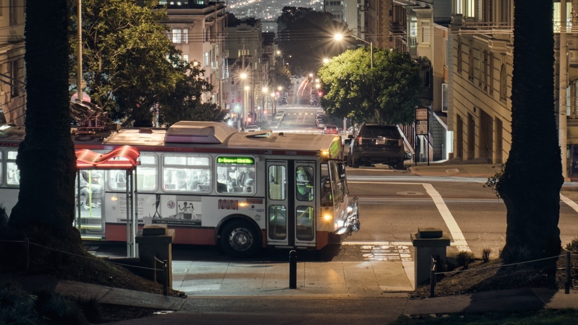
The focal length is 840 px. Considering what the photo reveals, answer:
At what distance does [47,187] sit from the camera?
50.8 ft

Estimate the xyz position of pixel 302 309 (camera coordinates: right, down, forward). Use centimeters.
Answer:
(21, 241, 1380)

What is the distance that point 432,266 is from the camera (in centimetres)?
1515

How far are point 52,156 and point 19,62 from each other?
92.2ft

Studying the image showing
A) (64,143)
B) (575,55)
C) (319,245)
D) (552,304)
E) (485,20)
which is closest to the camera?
(552,304)

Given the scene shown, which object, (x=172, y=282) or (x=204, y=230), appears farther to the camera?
(x=204, y=230)

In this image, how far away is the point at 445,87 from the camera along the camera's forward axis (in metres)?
56.8

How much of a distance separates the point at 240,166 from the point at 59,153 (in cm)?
569

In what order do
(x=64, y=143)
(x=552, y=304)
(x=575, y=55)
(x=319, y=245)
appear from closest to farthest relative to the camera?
(x=552, y=304) < (x=64, y=143) < (x=319, y=245) < (x=575, y=55)

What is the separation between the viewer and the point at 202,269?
755 inches

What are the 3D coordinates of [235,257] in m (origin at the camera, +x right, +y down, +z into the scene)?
(-1.30, 2.31, 20.47)

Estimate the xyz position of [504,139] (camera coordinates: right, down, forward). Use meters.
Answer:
(9.94, -1.04, 38.81)

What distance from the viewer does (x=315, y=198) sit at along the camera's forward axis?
19.9m

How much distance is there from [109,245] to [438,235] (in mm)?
9427

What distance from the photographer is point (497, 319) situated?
12094 mm

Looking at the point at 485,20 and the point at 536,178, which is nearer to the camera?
the point at 536,178

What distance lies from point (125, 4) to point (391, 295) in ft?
84.8

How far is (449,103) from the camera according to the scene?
5397 cm

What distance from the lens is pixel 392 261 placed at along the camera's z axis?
20.0 metres

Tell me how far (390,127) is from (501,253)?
23931 millimetres

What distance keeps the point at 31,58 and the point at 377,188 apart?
54.4 ft

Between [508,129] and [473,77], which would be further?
[473,77]

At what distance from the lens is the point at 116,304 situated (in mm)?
13430
